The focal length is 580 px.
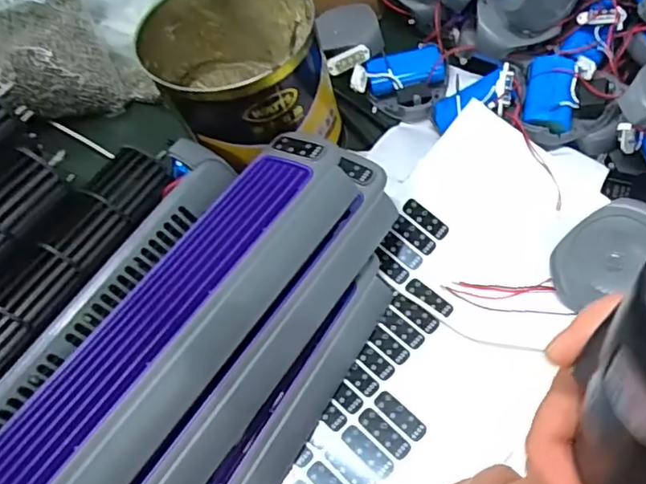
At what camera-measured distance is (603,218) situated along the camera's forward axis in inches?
13.85

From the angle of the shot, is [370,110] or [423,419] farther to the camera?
[370,110]

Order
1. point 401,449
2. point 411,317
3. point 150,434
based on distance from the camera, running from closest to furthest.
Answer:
point 150,434
point 401,449
point 411,317

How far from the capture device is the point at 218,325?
0.34 m

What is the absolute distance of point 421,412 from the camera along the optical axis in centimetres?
36.0

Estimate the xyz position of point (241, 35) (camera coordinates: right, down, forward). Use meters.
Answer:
(-0.060, -0.163, 0.485)

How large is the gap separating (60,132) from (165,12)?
0.17m

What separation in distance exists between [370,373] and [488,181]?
0.16 m

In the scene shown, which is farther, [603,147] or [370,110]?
[370,110]

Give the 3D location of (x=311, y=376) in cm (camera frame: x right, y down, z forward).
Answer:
(-0.5, 8.5, 36.8)

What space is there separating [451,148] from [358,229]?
9.9 cm

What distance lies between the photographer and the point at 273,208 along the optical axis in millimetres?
365

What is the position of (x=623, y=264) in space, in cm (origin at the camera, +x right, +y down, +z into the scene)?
(19.6, 1.4, 34.9)

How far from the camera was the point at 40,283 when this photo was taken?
1.242 feet

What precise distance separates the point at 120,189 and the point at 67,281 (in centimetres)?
6.9

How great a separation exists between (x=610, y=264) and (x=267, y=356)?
22.5 centimetres

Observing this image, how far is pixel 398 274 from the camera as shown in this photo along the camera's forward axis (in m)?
0.42

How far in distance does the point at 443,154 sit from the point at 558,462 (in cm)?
29.0

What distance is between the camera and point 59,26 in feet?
1.78

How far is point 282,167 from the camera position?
38.3 cm

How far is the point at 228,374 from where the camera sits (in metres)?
0.34

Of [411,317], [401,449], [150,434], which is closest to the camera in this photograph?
[150,434]

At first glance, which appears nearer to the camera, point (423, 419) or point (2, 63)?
point (423, 419)
